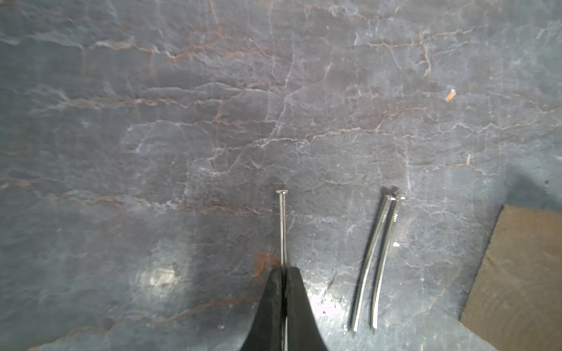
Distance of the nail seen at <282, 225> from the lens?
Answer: Estimated at 9.7 cm.
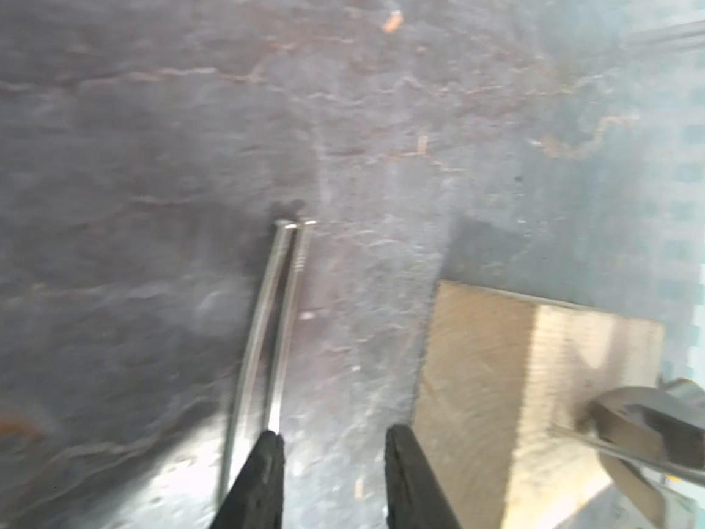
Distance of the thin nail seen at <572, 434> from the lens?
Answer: Estimated at 16.4 cm.
